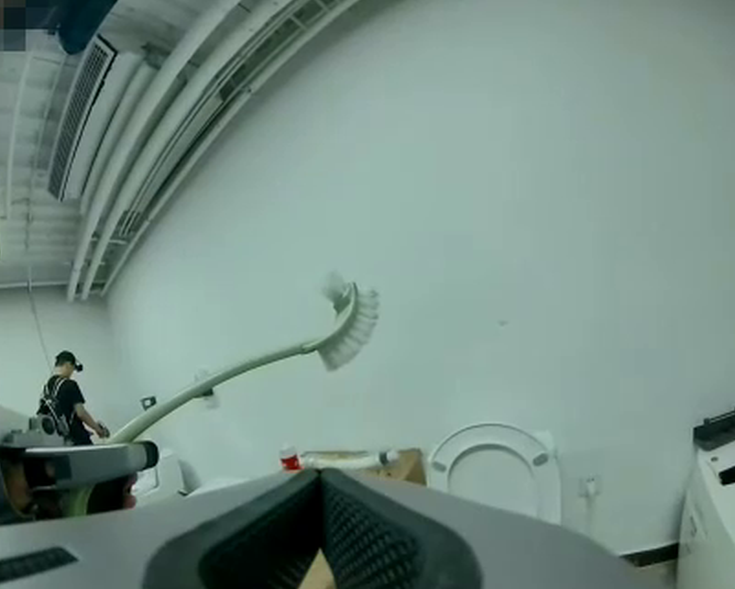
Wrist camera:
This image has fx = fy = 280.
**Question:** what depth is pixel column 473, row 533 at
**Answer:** Roughly 0.059 metres

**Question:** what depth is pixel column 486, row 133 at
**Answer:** Roughly 0.849 metres

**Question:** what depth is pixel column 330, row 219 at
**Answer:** Roughly 1.111 metres

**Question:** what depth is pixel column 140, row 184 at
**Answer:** Roughly 1.516 metres

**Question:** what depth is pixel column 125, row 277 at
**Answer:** Roughly 2.178 metres

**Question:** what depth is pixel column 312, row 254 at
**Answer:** Roughly 1.152 metres

